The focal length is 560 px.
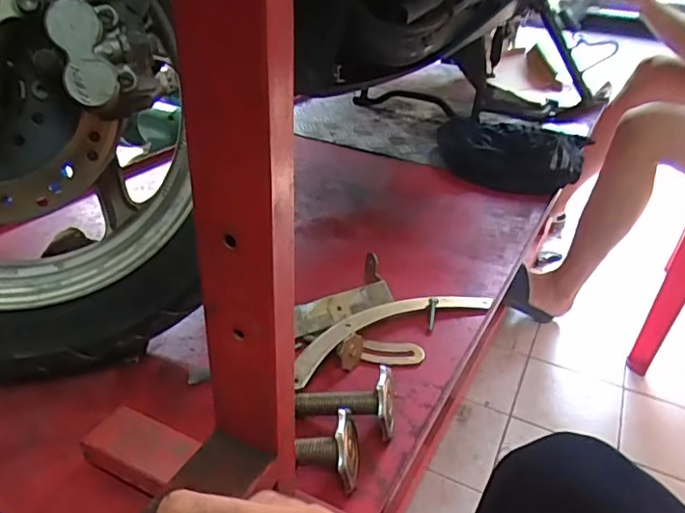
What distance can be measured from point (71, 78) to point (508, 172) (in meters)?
0.70

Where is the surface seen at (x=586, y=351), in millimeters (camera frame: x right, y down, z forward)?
(648, 253, 1503)

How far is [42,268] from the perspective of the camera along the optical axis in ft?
1.55

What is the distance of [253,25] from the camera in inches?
7.45

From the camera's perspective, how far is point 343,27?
23.96 inches

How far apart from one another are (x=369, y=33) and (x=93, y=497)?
51.1cm

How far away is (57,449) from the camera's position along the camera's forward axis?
0.43 metres

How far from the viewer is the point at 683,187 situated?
4.115 feet

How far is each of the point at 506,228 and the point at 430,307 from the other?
26.1cm

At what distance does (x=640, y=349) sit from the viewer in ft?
4.18

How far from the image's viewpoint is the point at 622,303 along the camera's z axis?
1472 mm

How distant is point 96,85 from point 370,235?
1.413 ft

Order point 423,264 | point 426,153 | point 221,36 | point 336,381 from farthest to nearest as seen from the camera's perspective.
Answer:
point 426,153, point 423,264, point 336,381, point 221,36

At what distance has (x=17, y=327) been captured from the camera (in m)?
0.44

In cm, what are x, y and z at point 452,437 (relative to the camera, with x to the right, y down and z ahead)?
(21.3, 35.0, 109.2)

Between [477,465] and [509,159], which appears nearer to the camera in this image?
[509,159]

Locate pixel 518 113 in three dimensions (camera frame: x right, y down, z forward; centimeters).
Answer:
(37.7, -30.7, 120.9)

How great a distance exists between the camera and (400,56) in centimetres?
68.7

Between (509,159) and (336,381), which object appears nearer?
(336,381)

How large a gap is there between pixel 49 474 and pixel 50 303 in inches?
5.09

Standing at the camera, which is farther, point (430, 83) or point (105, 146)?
point (430, 83)

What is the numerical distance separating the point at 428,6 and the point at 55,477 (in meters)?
0.58

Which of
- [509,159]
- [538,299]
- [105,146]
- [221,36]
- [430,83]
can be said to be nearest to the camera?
[221,36]
